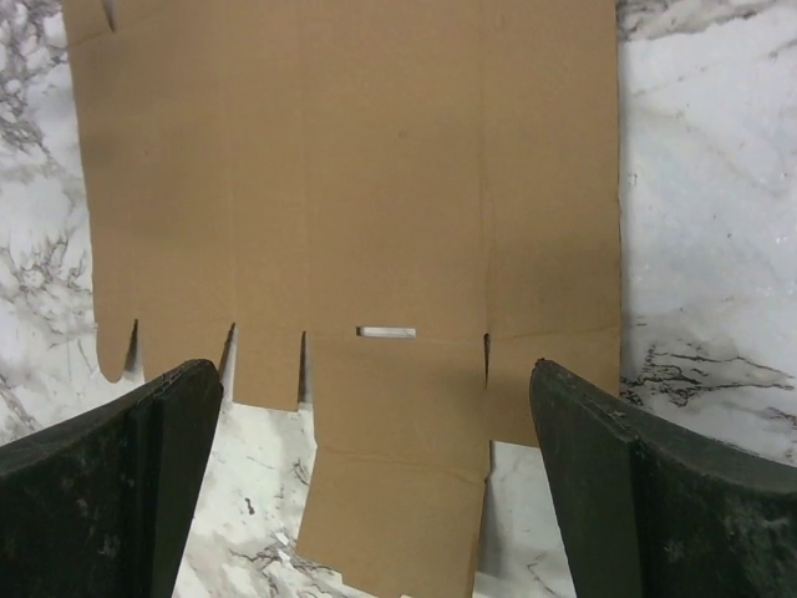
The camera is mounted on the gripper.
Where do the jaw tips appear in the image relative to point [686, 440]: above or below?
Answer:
above
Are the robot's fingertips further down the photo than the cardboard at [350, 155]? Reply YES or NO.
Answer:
YES
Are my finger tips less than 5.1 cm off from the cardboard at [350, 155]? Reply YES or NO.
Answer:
NO
